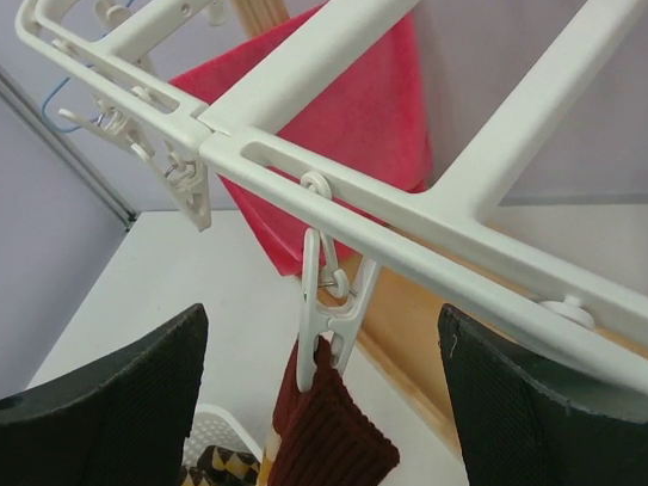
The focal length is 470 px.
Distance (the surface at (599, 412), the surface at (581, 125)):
24.3 inches
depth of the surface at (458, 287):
4.5 inches
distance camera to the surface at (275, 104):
6.7 inches
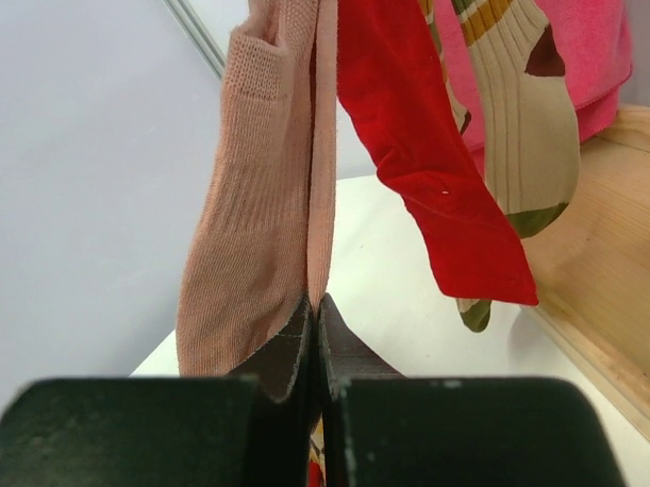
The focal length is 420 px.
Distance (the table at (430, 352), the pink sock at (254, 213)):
13.3 inches
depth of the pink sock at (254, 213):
5.1 inches
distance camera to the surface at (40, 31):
27.6 inches
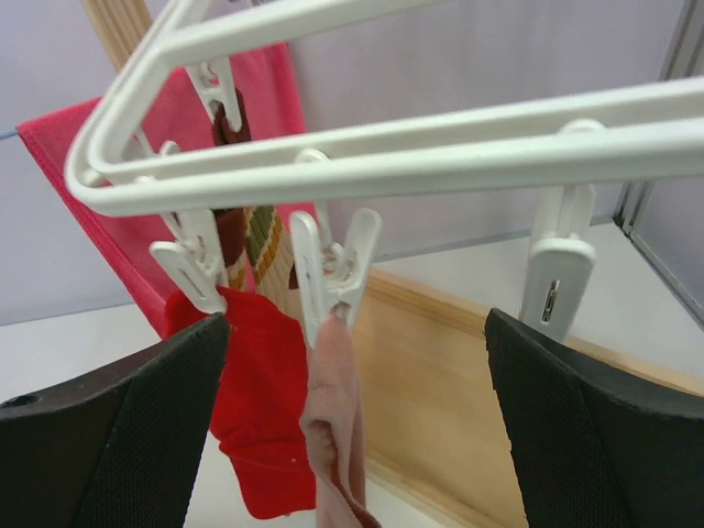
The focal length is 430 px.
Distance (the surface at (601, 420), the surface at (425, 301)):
19.6 inches
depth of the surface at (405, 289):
22.9 inches
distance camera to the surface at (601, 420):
3.1 inches
